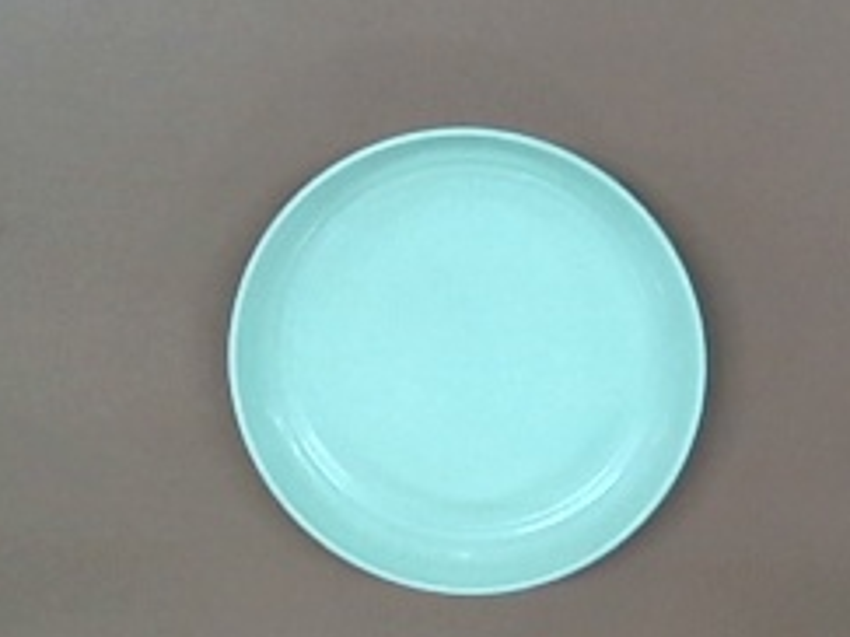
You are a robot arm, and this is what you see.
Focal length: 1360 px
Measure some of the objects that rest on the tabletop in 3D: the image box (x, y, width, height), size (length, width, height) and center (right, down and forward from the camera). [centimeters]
- turquoise plate: [231, 130, 476, 465], [19.5, 19.4, 2.0], [1.9, 2.0, 58.1] cm

